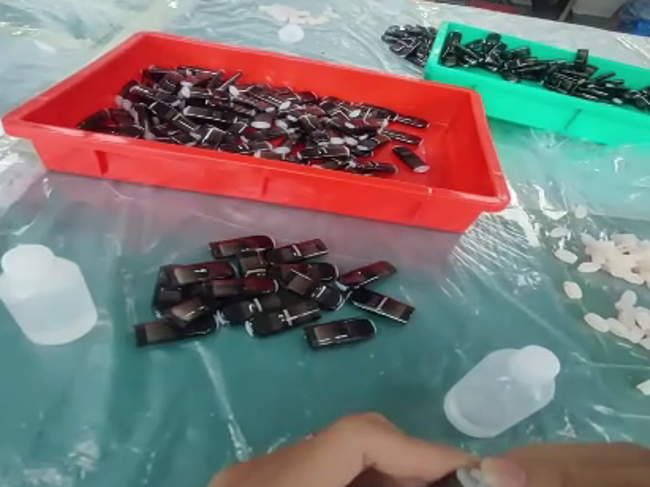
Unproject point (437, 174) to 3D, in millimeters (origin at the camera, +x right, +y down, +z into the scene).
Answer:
(108, -88, 455)

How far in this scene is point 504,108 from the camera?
1.697ft

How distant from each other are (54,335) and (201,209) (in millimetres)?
149

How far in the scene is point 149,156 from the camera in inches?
14.70

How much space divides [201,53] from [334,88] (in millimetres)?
149

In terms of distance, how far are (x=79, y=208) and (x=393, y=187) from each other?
0.747 feet

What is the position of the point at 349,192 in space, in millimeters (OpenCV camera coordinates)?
(19, -53, 372)

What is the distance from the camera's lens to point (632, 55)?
833 mm

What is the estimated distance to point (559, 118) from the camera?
1.717ft

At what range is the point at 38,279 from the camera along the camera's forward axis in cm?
24.7

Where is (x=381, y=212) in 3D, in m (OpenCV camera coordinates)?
(0.045, -0.034, 0.381)

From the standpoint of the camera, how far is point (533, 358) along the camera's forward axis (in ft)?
0.78

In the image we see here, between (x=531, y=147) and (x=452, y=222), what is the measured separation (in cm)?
22.0

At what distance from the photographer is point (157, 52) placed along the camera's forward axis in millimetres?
482

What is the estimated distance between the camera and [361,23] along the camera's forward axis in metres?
0.73

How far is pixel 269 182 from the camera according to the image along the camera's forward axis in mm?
375
